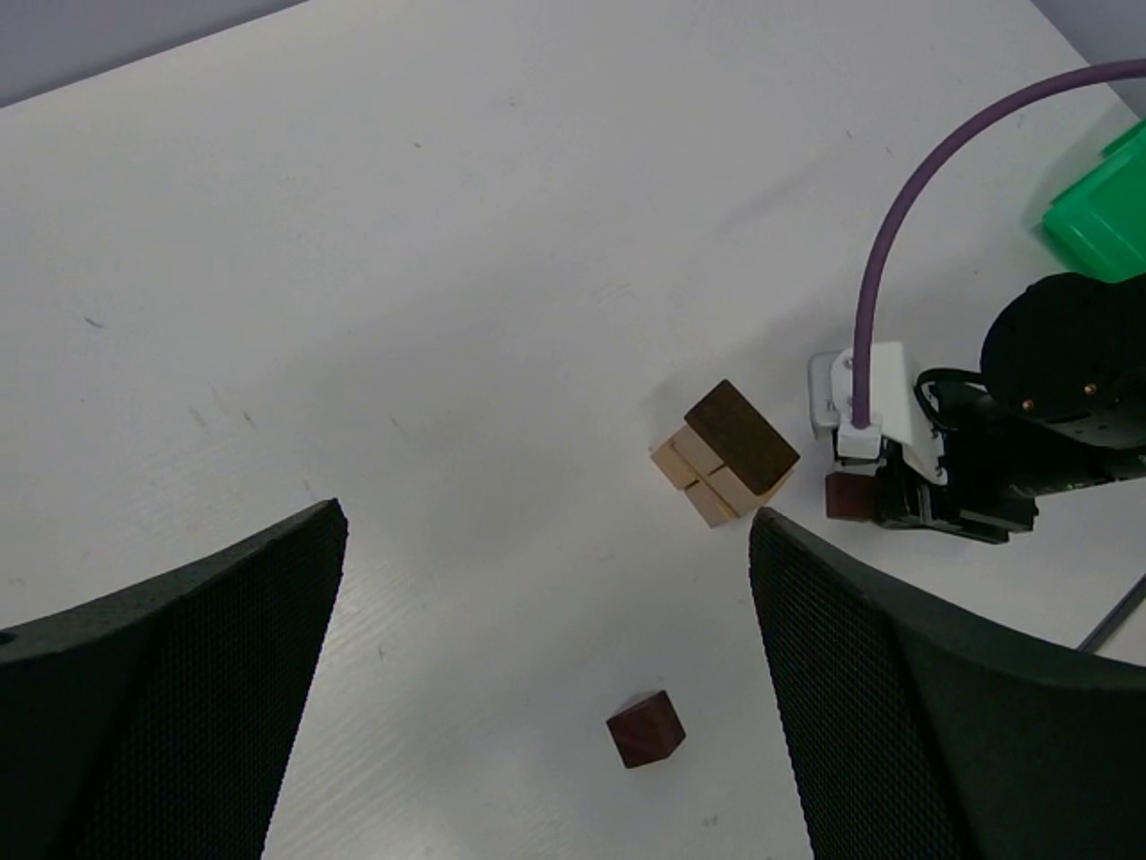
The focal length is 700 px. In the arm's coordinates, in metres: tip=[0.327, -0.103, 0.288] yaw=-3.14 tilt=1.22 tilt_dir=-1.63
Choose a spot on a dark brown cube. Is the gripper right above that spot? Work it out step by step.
Dark brown cube: pixel (647, 730)
Spot straight below the gripper: (482, 617)
Offset right in the image ~ 0.097 m
Offset up in the image ~ -0.061 m
Image right, in the arm's axes = (cos(yaw), sin(yaw)) = (cos(-3.14), sin(-3.14)) = (-1.000, -0.002)
Image up, in the arm's axes = (-sin(yaw), cos(yaw)) = (0.002, -1.000)
Move = offset right * image right + offset up * image up = 0.097 * (-1.000, -0.002) + (-0.061) * (0.002, -1.000) = (-0.097, 0.061) m
Goal = tip + move = (0.327, -0.103) + (-0.097, 0.061) = (0.230, -0.042) m
Length of the move = sqrt((-0.097)**2 + 0.061**2) = 0.115 m
Lined up (within 0.02 m)? 0.115 >= 0.02, so no
